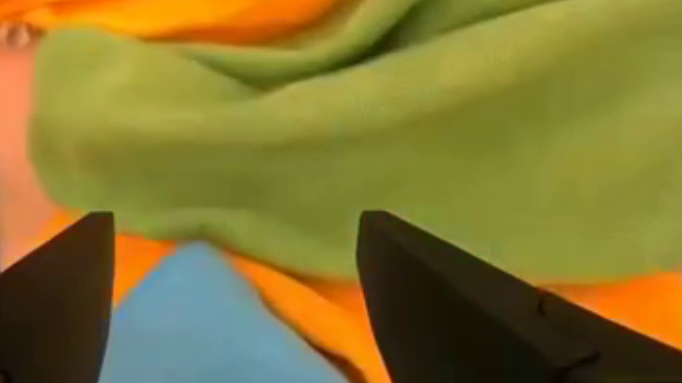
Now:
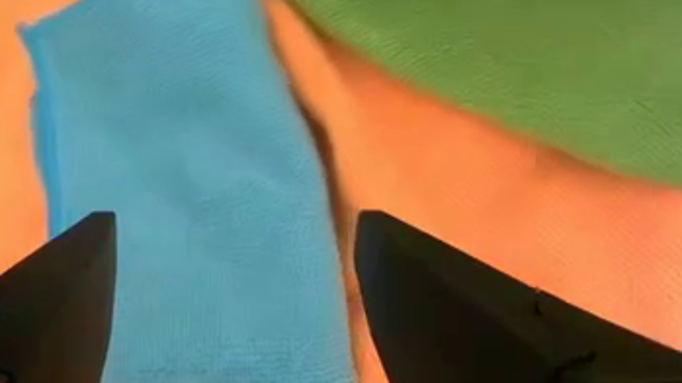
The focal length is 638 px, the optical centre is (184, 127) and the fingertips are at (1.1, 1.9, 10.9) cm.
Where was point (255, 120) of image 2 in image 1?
[281, 377]
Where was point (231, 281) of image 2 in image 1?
out of view
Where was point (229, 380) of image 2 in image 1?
out of view
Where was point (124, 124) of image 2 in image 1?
out of view
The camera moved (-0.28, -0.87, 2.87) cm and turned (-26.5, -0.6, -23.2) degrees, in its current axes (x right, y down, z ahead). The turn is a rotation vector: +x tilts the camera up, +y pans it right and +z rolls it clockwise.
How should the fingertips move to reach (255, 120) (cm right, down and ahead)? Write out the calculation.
In image 1: (281, 377)
Lens distortion: small, but the parallax is too slight for a reliable depth
Depth ~ 21.6 cm
Right of the camera = (x - centre x) * depth / focal length = (255 - 184) * 21.6 / 638 = 2.4 cm
Down from the camera = (y - centre y) * depth / focal length = (120 - 127) * 21.6 / 638 = -0.2 cm
From the fingertips = (right, down, depth) - fingertips = (2.4, -0.2, 21.6) - (1.1, 1.9, 10.9) = (1.3, -2.1, 10.7) cm
Is that point where the fingertips would close? no
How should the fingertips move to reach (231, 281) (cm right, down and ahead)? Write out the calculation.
In image 1: out of view, so can't triangulate
Depth ~ 21.4 cm
Right of the camera = (x - centre x) * depth / focal length = (231 - 184) * 21.4 / 638 = 1.6 cm
Down from the camera = (y - centre y) * depth / focal length = (281 - 127) * 21.4 / 638 = 5.2 cm
From the fingertips = (right, down, depth) - fingertips = (1.6, 5.2, 21.4) - (1.1, 1.9, 10.9) = (0.5, 3.3, 10.5) cm
Is that point where the fingertips would close? no
